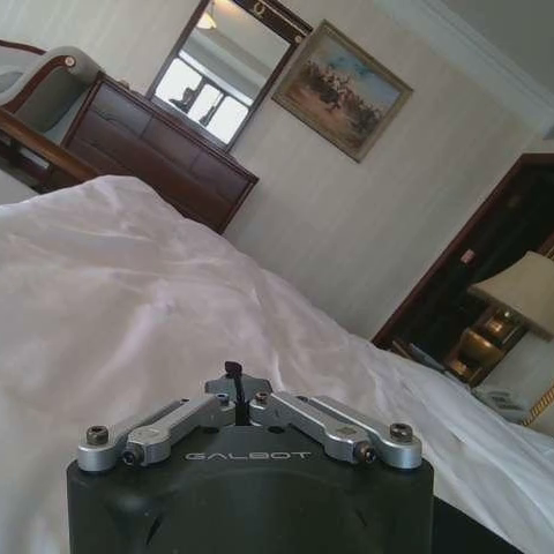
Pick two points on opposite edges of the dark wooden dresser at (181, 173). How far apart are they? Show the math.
Actual size: about 112.8 cm
Opposite edges: (81, 108), (237, 210)
Apparent size = sqrt((237 - 81)^2 + (210 - 108)^2) = 186 px
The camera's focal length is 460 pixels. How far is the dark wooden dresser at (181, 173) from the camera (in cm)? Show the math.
Distance from the camera = focal length * actual size / apparent size = 460 * 112.8 / 186 = 279.0 cm
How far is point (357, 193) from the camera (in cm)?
338.8
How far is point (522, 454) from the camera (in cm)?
101.1
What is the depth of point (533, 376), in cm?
222.5
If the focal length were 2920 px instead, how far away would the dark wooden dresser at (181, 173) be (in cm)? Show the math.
Distance from the camera = focal length * actual size / apparent size = 2920 * 112.8 / 186 = 1770.8 cm
